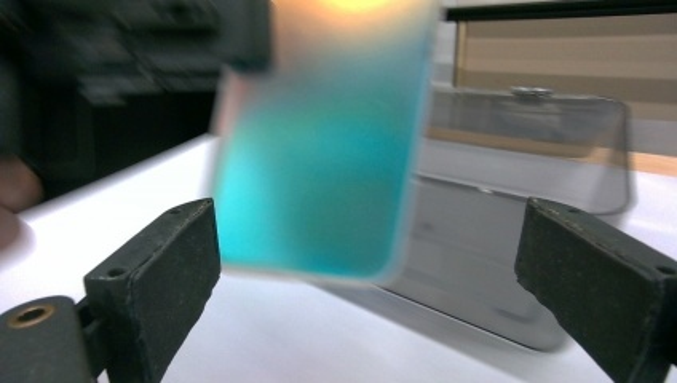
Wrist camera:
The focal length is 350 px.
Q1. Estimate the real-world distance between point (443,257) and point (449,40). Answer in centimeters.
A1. 128.3

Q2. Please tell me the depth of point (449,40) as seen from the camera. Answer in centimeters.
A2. 132.6

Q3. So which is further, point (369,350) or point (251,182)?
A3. point (369,350)

